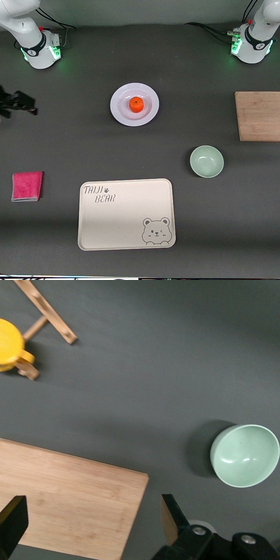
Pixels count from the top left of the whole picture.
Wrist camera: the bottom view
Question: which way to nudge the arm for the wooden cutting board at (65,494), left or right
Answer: left

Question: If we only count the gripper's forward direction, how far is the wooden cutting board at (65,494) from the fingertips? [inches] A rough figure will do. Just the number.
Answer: 13

